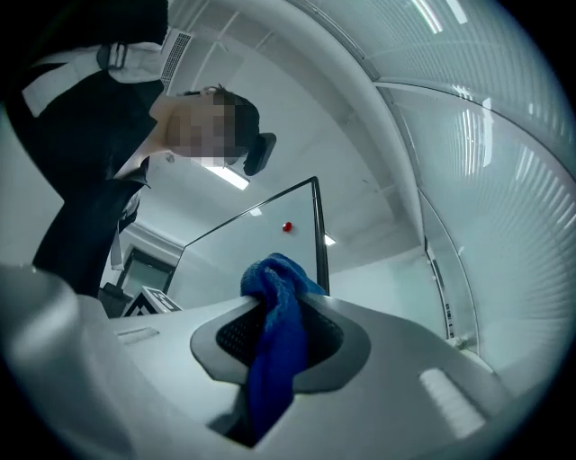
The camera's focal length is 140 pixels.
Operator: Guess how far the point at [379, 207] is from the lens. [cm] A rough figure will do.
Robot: 258 centimeters.
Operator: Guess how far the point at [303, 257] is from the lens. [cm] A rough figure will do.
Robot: 30 centimeters.
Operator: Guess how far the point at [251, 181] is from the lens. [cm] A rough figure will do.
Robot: 242 centimeters.
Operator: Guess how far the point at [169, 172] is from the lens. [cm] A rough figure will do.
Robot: 218 centimeters.
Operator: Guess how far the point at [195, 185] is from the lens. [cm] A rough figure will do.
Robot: 245 centimeters.
